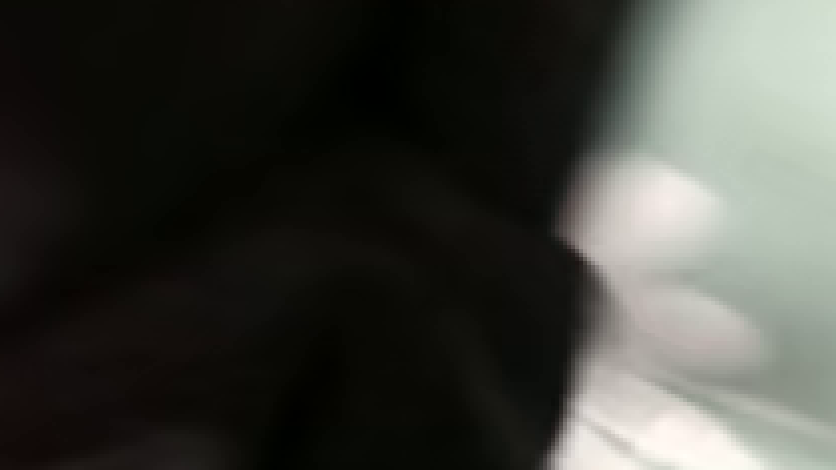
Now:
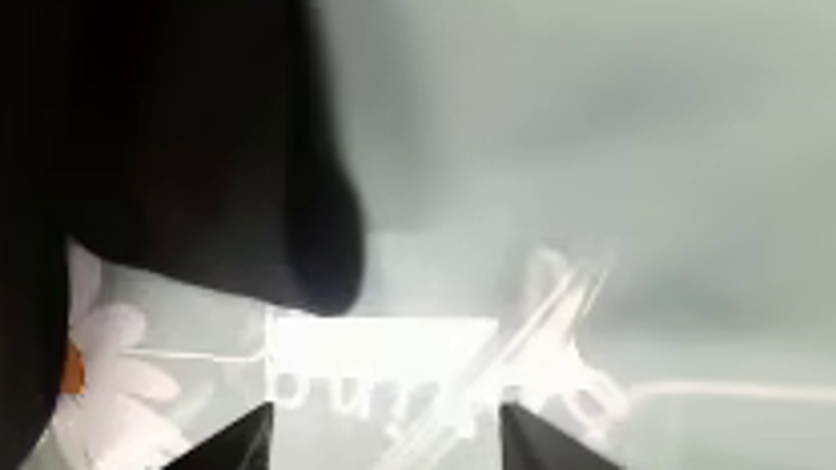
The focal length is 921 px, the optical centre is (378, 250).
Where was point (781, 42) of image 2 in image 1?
out of view
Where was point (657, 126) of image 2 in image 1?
out of view
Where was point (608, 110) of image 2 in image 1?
out of view
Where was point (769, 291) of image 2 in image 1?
out of view
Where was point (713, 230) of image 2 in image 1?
out of view
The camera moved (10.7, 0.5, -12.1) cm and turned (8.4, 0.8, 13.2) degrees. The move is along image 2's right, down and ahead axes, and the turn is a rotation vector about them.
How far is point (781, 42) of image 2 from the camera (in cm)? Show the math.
Match in image 1: out of view, so can't triangulate
Estimated depth: about 13.0 cm
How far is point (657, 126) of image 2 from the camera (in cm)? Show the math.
Match in image 1: out of view, so can't triangulate
Estimated depth: about 14.8 cm
